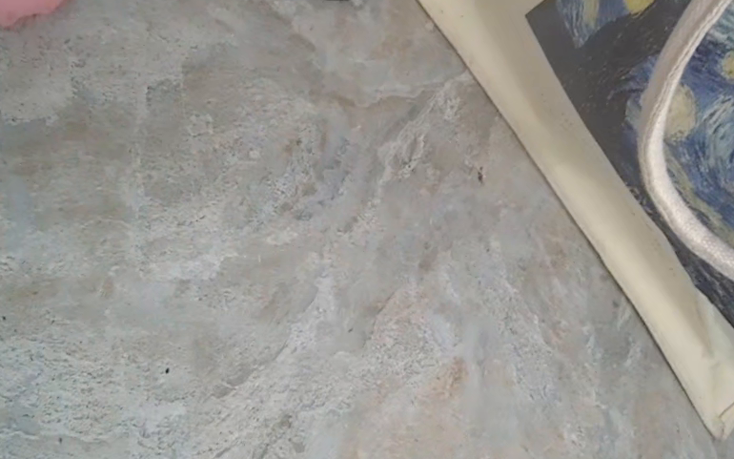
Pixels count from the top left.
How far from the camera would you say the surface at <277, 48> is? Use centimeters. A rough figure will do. 35 cm
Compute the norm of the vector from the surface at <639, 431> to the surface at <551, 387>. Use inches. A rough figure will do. 3 in
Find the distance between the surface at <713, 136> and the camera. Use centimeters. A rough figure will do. 29 cm
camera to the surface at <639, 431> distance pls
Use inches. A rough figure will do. 16 in
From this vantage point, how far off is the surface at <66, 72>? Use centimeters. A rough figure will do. 30 cm
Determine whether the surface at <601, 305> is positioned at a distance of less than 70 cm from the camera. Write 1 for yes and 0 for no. 1
